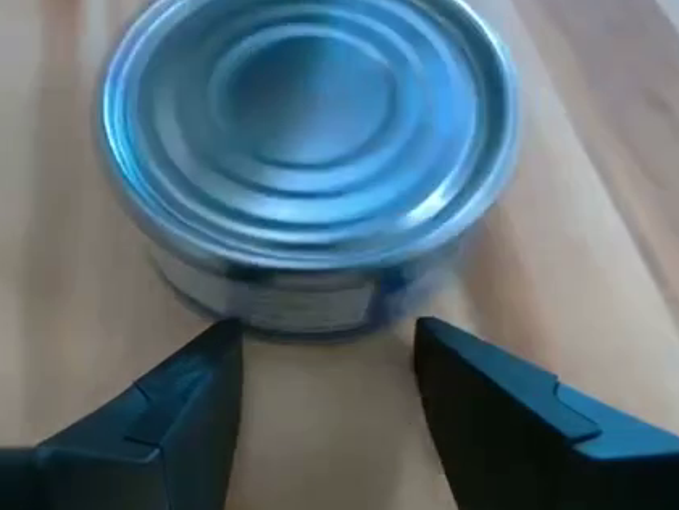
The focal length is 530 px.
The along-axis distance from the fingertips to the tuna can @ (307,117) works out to 0.8 cm.
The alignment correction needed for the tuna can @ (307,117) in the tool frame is 0.7 cm to the left and 4.4 cm up.
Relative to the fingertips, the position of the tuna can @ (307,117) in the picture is higher.
